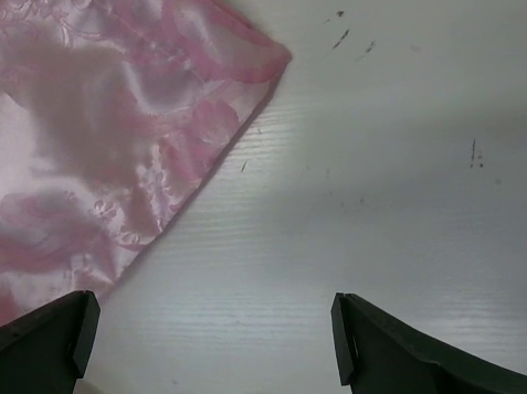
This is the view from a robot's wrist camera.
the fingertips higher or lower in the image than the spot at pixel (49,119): Lower.
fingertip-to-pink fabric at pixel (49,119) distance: 0.19 m.
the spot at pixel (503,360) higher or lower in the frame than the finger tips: Lower.
